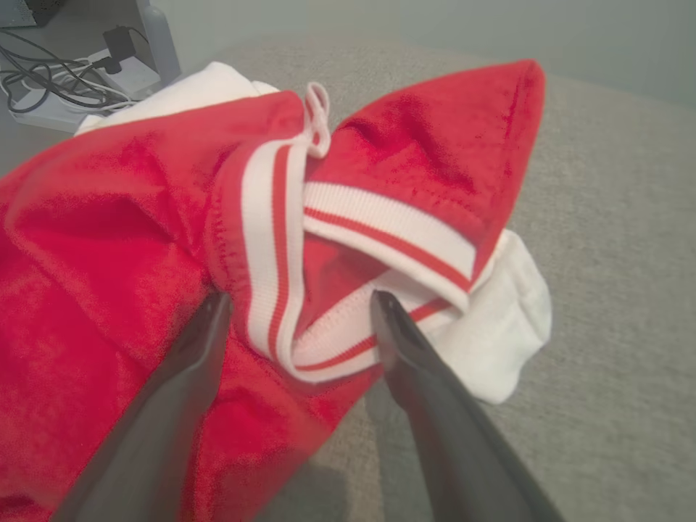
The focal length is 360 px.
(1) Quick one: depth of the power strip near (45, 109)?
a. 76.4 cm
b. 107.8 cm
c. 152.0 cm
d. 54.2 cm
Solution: a
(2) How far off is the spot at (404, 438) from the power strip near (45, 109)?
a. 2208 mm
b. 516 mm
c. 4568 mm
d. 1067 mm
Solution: d
